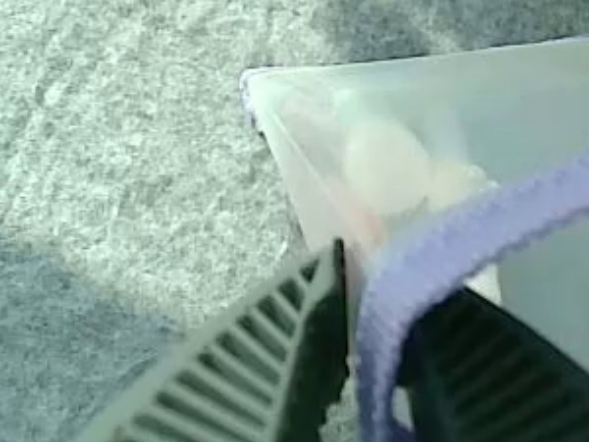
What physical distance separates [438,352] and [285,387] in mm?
20

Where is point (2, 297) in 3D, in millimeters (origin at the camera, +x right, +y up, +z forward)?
(-87, -22, 288)

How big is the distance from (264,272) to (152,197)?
4.3 cm

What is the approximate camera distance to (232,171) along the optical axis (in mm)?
296

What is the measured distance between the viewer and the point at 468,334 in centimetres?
11.4

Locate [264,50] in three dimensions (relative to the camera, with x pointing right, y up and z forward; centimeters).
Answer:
(-1.0, 5.7, 29.7)

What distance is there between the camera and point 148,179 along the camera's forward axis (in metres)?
0.293

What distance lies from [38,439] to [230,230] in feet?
0.272

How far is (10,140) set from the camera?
0.943ft

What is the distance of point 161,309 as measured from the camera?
0.294 m

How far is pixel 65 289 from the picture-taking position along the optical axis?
11.43 inches

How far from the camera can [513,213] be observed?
9.9cm

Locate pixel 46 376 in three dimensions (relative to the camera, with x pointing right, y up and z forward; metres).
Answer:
(-0.074, -0.046, 0.290)

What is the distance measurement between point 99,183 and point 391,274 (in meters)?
0.201

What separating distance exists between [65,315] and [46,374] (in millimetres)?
18

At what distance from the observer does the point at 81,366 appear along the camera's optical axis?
0.291 m

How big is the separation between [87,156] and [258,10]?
72mm

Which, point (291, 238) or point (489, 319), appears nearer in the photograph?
point (489, 319)

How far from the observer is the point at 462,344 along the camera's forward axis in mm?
113

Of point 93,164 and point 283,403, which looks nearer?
point 283,403
